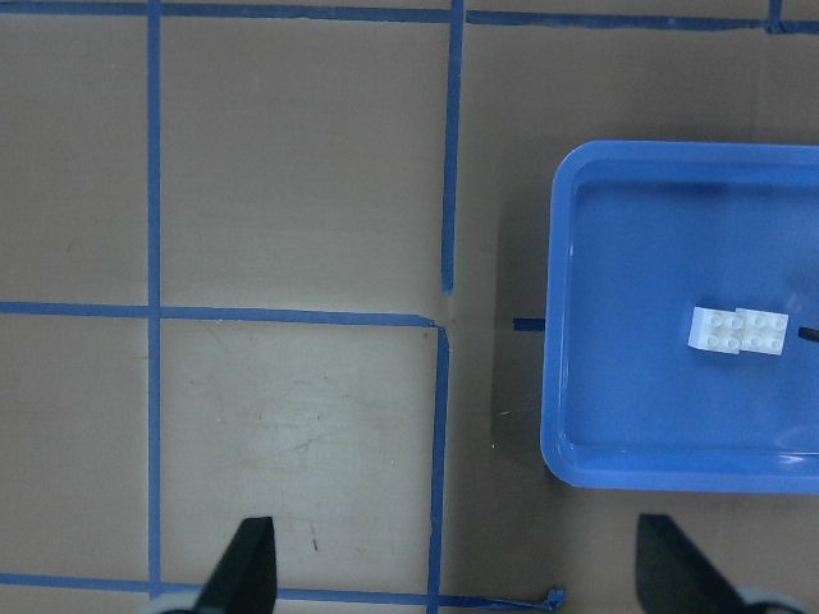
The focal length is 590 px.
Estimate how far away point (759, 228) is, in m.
0.475
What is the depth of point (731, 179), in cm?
46.9
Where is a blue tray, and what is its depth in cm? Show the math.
Pixel: (667, 229)
Opposite edges: (679, 488), (688, 143)
Apparent span = sqrt((688 - 679)**2 + (488 - 143)**2) = 345 px
Physical span ~ 26.5 cm
Depth = focal length * physical span / apparent span = 590 * 26.5 / 345 = 45.3 cm
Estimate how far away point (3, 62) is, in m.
0.479
